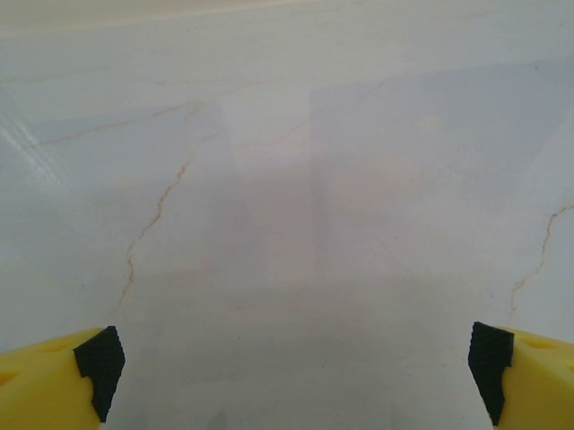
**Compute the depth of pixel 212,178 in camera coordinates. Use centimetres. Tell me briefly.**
The distance between the lens and pixel 212,178 is 21.6 cm.

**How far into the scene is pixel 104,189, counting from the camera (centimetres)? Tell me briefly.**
The range from the camera to pixel 104,189 is 21.7 cm.

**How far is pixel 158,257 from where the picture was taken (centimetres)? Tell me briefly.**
The camera is separated from pixel 158,257 by 18.4 cm.

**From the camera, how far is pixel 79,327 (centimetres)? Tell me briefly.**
From the lens, pixel 79,327 is about 16.3 cm away.

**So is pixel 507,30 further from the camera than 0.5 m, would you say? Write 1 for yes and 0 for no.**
0

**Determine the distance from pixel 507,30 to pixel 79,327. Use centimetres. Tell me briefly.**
Pixel 507,30 and pixel 79,327 are 38.0 cm apart.

